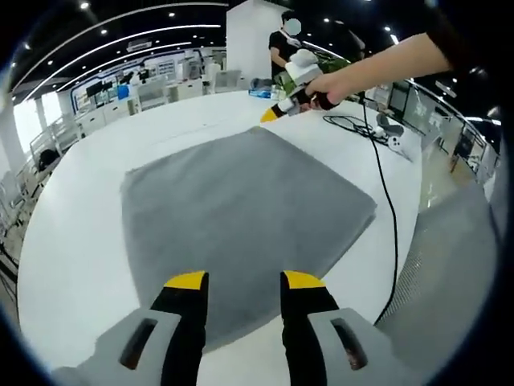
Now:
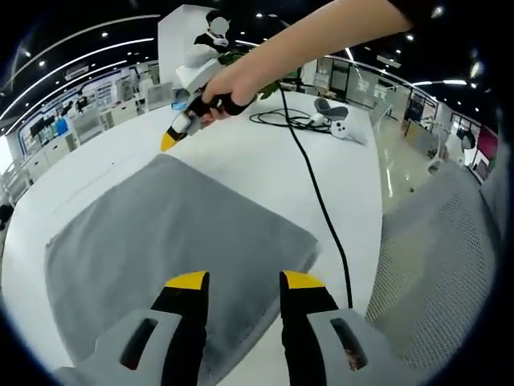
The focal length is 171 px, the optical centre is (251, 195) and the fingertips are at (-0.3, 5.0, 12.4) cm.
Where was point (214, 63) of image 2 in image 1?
[316, 68]
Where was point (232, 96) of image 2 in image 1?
[328, 95]
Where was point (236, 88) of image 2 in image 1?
[332, 91]
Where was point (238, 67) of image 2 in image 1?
[336, 76]
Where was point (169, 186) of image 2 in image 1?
[272, 149]
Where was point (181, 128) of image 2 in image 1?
[285, 108]
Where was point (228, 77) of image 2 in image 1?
[328, 81]
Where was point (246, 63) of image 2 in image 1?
[344, 76]
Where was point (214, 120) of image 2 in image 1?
[310, 109]
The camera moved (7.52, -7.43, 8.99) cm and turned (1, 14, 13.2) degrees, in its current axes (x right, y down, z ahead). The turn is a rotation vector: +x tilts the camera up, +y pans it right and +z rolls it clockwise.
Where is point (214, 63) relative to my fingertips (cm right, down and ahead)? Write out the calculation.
Same point in image 1: (316, 68)
Lens distortion: too large to triangulate
Estimated depth ~ 19.9 cm
Right of the camera ~ -5.8 cm
Down from the camera ~ -20.1 cm
From the fingertips = (right, down, depth) - fingertips = (-5.8, -20.1, 19.9) - (-0.3, 5.0, 12.4) = (-5.5, -25.1, 7.5) cm
Is that point where the fingertips would close? no
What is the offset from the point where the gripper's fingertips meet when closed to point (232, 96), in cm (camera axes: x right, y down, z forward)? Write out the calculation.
Same point in image 1: (328, 95)
Lens distortion: too large to triangulate
Estimated depth ~ 21.1 cm
Right of the camera ~ -2.7 cm
Down from the camera ~ -14.0 cm
From the fingertips = (right, down, depth) - fingertips = (-2.7, -14.0, 21.1) - (-0.3, 5.0, 12.4) = (-2.4, -19.0, 8.7) cm
Is that point where the fingertips would close? no
